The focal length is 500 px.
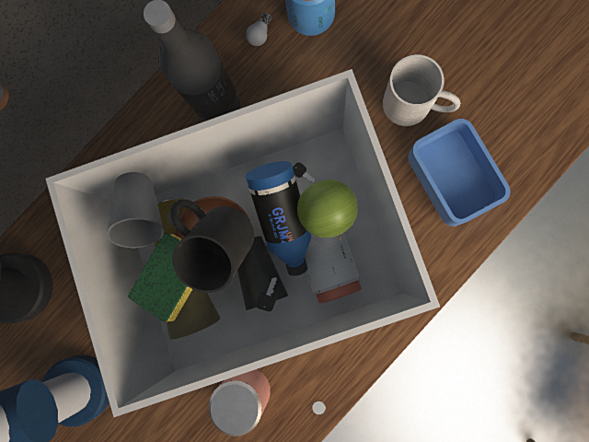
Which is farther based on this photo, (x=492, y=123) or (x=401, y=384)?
(x=401, y=384)

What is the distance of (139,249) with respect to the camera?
822 millimetres

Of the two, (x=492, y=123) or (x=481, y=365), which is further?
(x=481, y=365)

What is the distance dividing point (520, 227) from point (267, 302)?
50.44 inches

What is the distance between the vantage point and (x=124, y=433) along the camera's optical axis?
0.797 metres

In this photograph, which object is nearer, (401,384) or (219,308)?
(219,308)

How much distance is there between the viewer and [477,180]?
796 mm

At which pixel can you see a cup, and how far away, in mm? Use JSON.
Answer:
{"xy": [131, 206], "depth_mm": 625}

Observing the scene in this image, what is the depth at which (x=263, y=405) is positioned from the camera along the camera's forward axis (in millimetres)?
705

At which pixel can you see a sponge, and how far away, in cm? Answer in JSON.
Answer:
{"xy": [161, 283], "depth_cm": 65.1}

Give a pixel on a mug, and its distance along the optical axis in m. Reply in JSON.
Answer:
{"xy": [415, 88], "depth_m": 0.816}

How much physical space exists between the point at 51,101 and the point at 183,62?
0.464 meters

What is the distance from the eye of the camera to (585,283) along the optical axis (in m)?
1.678

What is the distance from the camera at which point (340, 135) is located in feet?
2.684

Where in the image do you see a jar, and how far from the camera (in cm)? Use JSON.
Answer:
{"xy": [331, 268], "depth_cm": 72.3}

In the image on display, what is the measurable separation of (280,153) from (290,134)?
0.232ft

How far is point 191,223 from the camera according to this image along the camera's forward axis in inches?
29.02

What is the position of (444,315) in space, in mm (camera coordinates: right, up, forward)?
(513, -321, 1699)

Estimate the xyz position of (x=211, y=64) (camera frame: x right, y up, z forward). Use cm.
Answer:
(-10.8, 20.3, 64.8)

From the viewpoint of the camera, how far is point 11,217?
112.0 centimetres

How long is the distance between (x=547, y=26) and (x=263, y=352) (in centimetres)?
68.7
